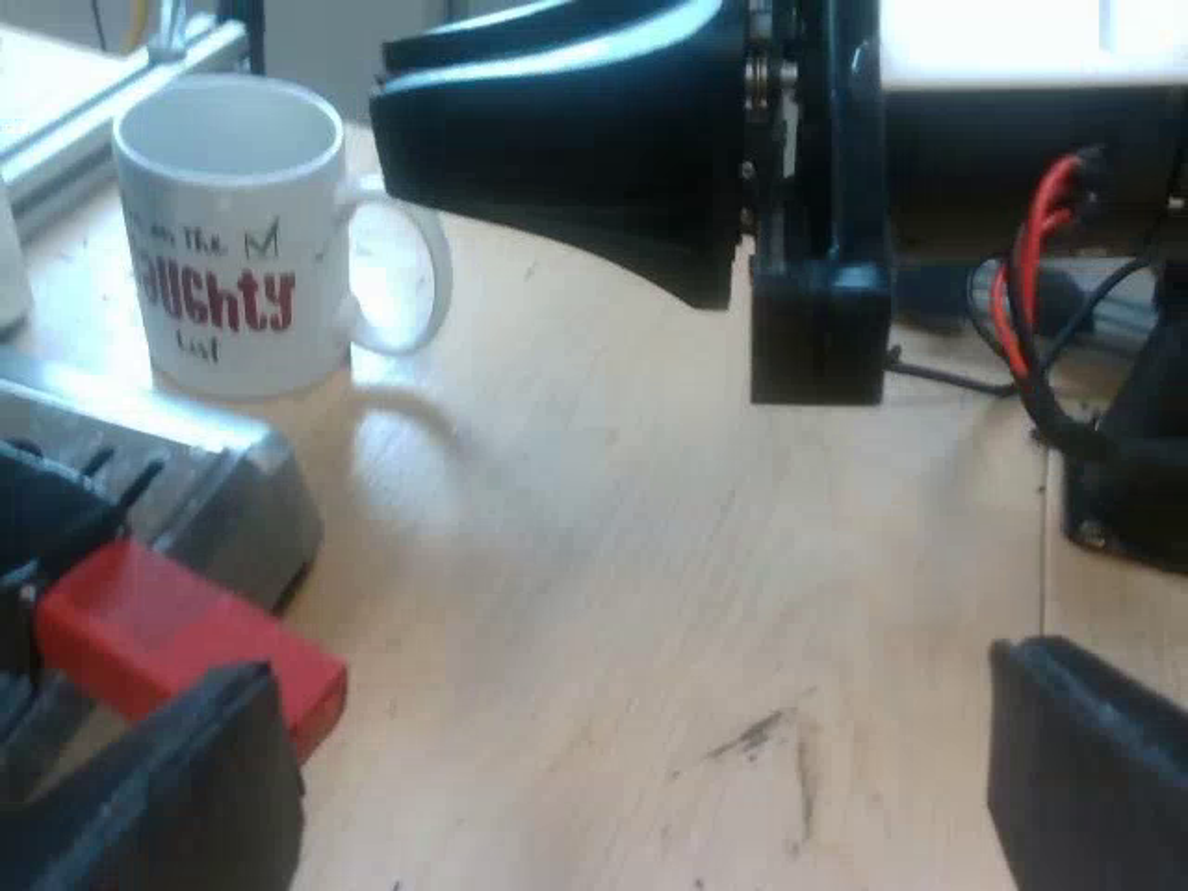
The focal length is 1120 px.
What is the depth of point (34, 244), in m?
0.507
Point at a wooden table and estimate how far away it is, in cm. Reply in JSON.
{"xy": [613, 578], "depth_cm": 40.4}
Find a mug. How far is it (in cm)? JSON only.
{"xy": [232, 231], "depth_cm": 39.7}
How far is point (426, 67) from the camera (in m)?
0.205
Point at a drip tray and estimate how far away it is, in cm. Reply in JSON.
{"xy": [225, 490], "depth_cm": 33.3}
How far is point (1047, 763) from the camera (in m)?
0.106
